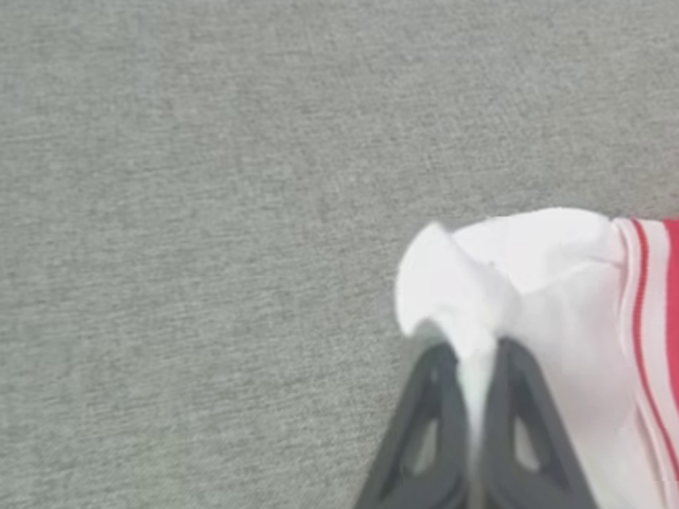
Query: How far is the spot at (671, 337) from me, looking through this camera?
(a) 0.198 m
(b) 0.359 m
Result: a
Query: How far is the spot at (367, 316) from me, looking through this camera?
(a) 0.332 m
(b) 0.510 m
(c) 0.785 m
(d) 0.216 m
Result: d
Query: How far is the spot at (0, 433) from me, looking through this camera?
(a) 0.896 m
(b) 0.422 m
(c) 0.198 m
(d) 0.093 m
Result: c
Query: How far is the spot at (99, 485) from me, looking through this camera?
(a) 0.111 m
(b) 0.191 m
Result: b
